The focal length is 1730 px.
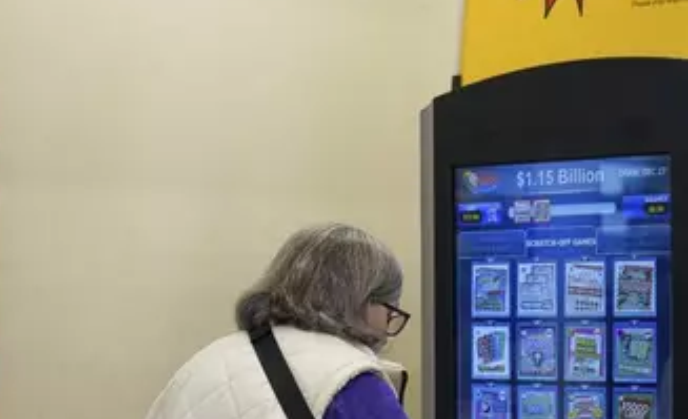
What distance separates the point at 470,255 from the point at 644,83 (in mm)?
551

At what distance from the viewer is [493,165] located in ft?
12.0

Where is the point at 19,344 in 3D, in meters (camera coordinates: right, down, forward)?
(-0.87, 0.36, 4.61)

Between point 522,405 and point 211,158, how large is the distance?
1.67 metres

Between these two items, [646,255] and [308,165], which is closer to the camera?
[646,255]

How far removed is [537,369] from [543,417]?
0.10m

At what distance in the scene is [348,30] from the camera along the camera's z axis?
524cm

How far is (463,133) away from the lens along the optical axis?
368cm

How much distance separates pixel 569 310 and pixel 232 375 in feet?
2.44

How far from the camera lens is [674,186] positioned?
3.36 m

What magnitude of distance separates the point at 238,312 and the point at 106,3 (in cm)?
174

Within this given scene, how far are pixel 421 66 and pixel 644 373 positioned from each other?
2.12 meters

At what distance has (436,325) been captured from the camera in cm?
370

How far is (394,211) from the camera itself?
5323 mm

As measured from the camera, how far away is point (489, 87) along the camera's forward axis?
3.65 metres

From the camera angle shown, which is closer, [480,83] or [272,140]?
[480,83]

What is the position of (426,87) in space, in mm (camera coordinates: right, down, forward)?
(253, -375, 5361)

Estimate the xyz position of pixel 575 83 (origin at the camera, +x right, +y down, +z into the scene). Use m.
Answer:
(0.47, -0.25, 3.51)

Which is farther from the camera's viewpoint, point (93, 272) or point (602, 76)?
point (93, 272)

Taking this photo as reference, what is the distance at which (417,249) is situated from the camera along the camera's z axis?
17.6ft

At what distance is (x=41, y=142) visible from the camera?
4.68 m
